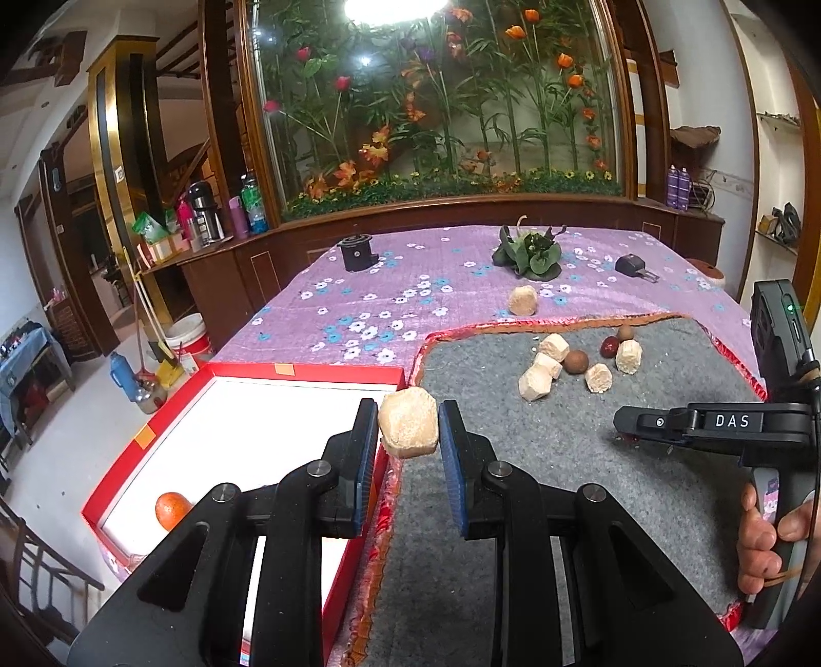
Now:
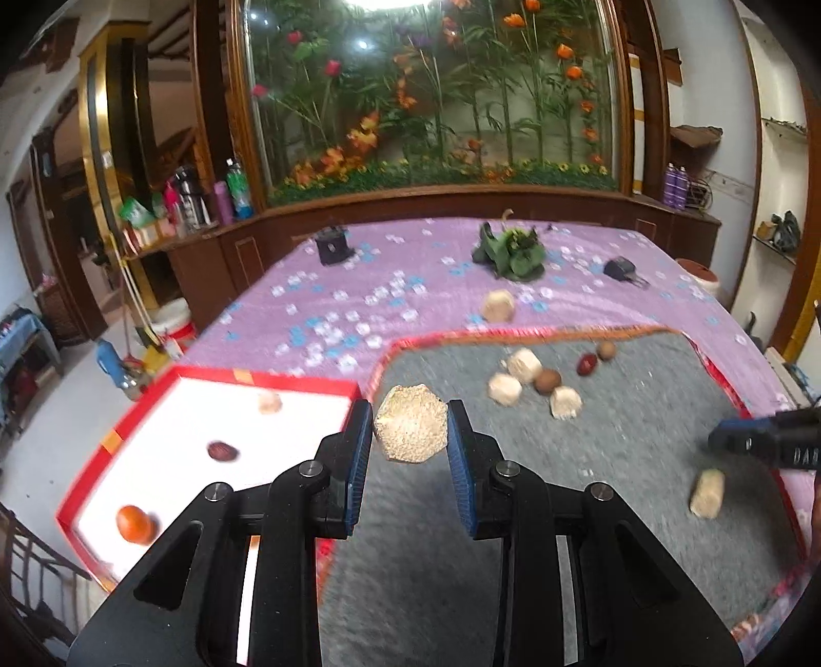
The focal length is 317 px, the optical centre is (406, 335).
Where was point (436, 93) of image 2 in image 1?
[443, 106]
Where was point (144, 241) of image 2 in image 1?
[158, 256]
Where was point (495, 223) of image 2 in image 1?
[511, 228]
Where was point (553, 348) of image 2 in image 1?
[577, 334]
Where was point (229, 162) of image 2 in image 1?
[242, 177]
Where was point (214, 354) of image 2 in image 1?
[248, 353]
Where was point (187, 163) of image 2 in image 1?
[199, 179]
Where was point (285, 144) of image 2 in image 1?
[296, 159]
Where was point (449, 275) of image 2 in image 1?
[472, 276]
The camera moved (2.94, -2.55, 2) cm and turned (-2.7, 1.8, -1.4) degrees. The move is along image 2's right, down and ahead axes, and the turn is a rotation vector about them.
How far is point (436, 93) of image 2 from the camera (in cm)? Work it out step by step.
In image 1: (443, 106)
Lens distortion: too large to triangulate
Depth ≈ 107.7 cm
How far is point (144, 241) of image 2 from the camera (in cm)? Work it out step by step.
In image 1: (158, 256)
Lens distortion: too large to triangulate
Depth ≈ 136.5 cm
